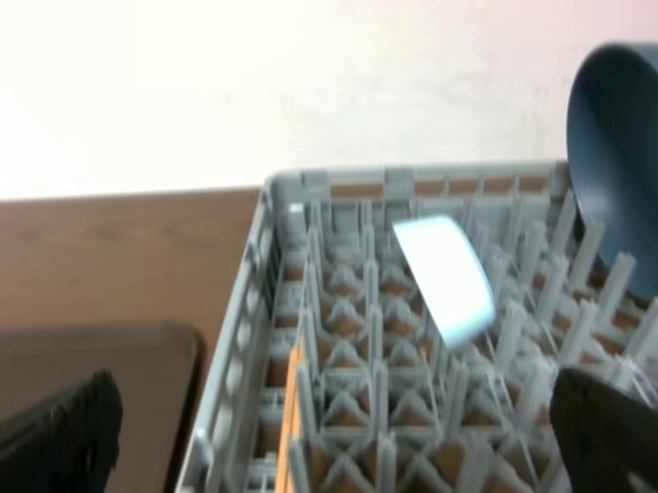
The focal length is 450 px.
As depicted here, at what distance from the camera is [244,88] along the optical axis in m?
0.590

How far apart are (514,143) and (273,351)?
0.453 meters

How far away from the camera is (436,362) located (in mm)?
370

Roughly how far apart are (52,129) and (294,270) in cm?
42.4

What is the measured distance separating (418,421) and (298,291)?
185 mm

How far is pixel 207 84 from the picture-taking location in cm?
58.7

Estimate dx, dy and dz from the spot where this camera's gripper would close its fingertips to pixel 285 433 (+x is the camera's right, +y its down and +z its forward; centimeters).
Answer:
(-3.1, 10.5, 23.6)

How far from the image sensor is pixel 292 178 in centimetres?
49.5

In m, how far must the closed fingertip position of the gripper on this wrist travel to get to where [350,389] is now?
0.279

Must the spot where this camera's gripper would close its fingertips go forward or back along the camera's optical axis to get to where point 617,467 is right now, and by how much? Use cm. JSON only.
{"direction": "back", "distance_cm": 1.7}

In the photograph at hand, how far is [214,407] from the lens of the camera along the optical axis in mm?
270

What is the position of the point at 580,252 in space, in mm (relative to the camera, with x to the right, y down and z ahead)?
(246, 6, 434)

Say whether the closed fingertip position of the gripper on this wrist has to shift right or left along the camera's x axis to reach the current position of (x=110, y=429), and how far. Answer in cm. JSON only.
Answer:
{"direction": "left", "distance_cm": 4.5}

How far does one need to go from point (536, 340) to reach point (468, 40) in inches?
14.71

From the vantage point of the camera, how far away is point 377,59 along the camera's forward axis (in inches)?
22.29

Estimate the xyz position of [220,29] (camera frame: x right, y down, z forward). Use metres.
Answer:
(-0.136, -0.270, 0.549)

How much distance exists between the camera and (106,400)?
0.089m

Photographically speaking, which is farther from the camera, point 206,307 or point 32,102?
point 32,102

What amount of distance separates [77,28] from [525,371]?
0.637 meters

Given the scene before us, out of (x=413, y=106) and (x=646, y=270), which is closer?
(x=646, y=270)

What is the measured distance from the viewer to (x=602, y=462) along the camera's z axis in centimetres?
8.1

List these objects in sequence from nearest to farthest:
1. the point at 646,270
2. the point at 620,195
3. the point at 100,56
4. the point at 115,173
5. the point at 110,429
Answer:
the point at 110,429 → the point at 646,270 → the point at 620,195 → the point at 100,56 → the point at 115,173

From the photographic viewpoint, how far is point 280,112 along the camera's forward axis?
608mm

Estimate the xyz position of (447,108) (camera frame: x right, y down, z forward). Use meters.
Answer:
(0.160, -0.186, 0.601)

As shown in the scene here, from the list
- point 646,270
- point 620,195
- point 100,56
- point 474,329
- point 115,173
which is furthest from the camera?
point 115,173

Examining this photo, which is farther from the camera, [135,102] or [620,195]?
[135,102]

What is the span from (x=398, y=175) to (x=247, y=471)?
12.91 inches
